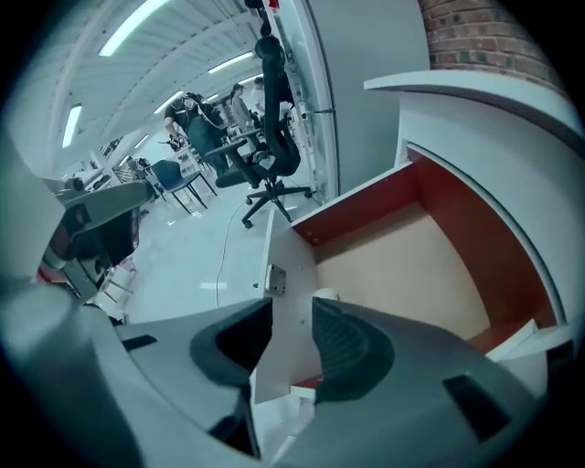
> Is the drawer located at (412, 266) at less than 140 millimetres from the camera? True or false?
false
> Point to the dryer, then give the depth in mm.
This photo doesn't show any dryer.
